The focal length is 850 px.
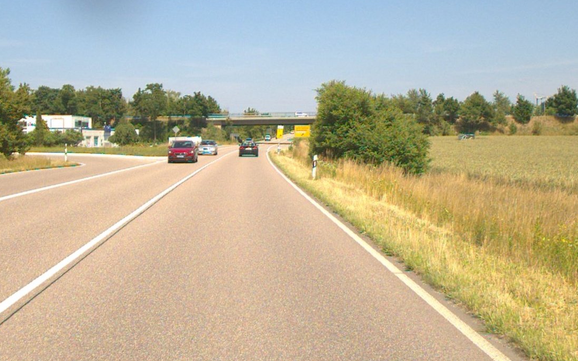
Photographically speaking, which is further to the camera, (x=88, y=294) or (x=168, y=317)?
(x=88, y=294)

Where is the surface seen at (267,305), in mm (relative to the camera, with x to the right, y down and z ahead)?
(-197, 1100, 7938)

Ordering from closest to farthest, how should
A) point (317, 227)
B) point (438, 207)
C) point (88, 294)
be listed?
point (88, 294) → point (317, 227) → point (438, 207)

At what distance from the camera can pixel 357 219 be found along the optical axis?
52.1ft

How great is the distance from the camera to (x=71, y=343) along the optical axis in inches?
250

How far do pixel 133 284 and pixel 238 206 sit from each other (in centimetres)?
1048

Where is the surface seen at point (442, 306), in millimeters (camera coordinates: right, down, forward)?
(1437, 1119, 8132)

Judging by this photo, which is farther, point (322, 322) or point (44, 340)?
point (322, 322)

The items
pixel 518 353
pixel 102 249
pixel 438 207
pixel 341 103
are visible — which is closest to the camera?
pixel 518 353

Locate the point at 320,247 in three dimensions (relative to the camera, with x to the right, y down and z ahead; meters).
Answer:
(0.45, 0.91, 12.39)

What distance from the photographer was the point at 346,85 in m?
55.8

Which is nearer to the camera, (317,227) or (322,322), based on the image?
(322,322)

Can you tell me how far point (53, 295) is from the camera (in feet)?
26.9

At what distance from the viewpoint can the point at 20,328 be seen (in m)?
6.88

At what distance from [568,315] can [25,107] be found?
4765 cm

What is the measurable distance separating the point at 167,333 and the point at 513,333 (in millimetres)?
2732

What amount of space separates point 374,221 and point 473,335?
27.2ft

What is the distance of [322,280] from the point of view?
944 cm

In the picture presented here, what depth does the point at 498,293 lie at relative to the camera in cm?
815

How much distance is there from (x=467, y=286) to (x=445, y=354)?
8.75ft

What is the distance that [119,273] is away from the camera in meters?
9.60

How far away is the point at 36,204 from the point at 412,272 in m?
11.8

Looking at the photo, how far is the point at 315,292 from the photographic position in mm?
8692
